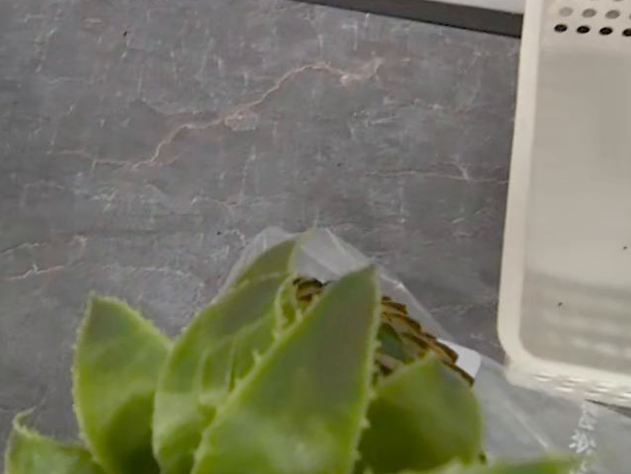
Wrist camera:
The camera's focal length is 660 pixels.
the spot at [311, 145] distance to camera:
19 in
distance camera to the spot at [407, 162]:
19 in
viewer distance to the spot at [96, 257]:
19 in
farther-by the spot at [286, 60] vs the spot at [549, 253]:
4 in
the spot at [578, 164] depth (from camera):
18 in
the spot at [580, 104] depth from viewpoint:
19 in
